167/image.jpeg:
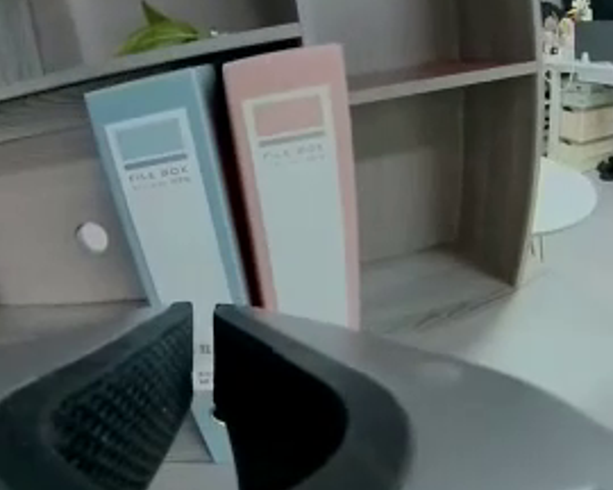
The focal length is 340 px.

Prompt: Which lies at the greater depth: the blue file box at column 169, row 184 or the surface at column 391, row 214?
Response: The surface at column 391, row 214

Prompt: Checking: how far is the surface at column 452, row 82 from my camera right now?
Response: Approx. 11.8 inches

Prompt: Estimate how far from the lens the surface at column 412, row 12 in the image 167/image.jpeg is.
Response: Approx. 14.8 inches

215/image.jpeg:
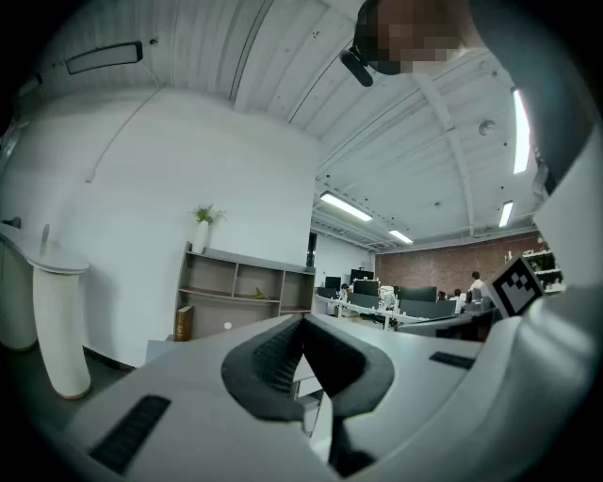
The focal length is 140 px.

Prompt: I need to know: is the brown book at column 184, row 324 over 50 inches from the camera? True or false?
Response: False

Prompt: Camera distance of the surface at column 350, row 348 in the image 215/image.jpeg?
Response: Approx. 2.4 inches

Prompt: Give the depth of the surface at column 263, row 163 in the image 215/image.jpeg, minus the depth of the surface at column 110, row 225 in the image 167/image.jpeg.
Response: 27.6 inches

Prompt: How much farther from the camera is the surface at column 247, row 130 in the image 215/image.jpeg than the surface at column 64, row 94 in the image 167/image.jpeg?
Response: 30.9 inches

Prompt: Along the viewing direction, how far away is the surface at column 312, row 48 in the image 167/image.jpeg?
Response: Approx. 5.6 inches

